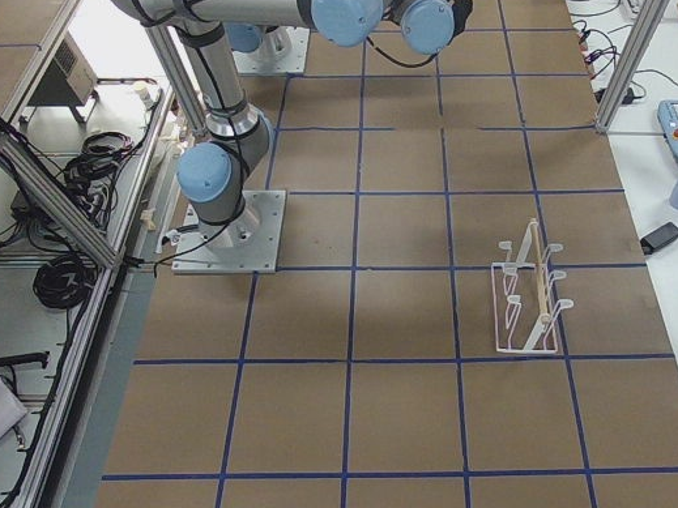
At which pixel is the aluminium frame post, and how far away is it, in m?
(629, 65), 1.218 m
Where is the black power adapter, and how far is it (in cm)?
(666, 233), 129.9 cm
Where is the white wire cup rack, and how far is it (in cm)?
(527, 308), 111.8 cm
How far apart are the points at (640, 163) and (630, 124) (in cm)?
16.2
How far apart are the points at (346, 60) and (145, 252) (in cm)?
127.3
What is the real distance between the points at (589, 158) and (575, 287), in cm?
43.4
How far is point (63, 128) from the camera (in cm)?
233.8
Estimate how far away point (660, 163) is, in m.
1.45
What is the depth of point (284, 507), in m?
0.92
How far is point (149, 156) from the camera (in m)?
2.27
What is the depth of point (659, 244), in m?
1.29
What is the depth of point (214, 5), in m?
0.64
